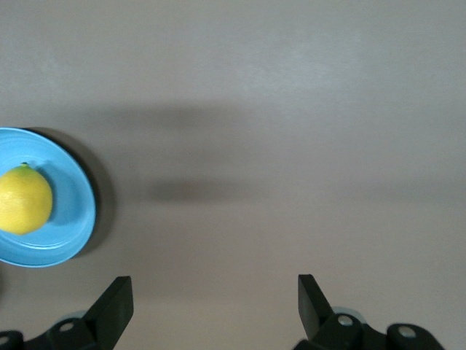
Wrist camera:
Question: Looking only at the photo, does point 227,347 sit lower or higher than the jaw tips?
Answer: In the photo, point 227,347 appears lower than the jaw tips.

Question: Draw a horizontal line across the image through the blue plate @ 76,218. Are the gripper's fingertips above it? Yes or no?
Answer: No.

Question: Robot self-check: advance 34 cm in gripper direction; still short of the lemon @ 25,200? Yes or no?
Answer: no

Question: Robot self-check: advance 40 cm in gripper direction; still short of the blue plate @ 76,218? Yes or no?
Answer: no

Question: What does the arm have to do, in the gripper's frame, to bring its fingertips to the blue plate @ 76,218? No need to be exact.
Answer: Using the gripper's own axes, the move from the fingertips to the blue plate @ 76,218 is 8 in to the left, 1 in down and 9 in forward.

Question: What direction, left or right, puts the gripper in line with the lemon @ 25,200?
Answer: Horizontally, the lemon @ 25,200 is offset from the gripper to the left.

